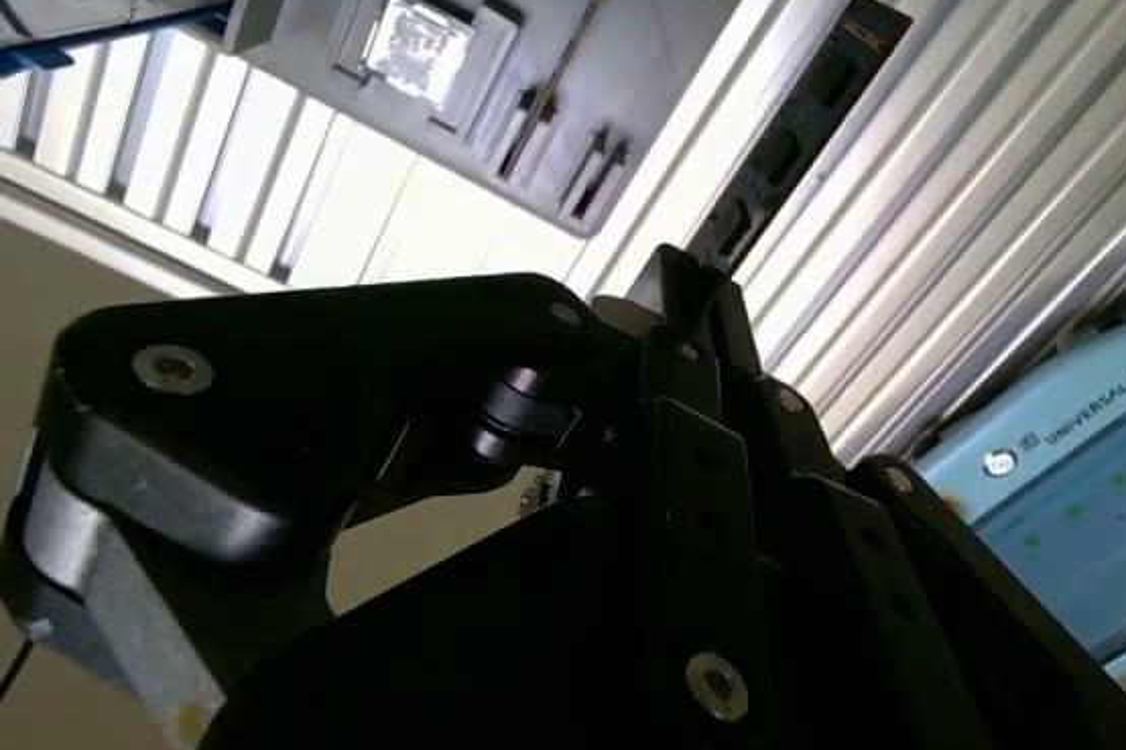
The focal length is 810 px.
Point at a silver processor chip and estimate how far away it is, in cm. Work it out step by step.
Location: (417, 49)
Edge pixels: (375, 29), (459, 69)
Span in the image = √((459 - 375)² + (69 - 29)²) = 93 px
Physical span ≈ 3.6 cm
Depth = focal length × physical span / span in the image = 810 × 3.6 / 93 = 31.4 cm
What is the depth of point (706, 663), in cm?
6.4
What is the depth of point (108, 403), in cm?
6.7
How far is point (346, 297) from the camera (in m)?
0.091
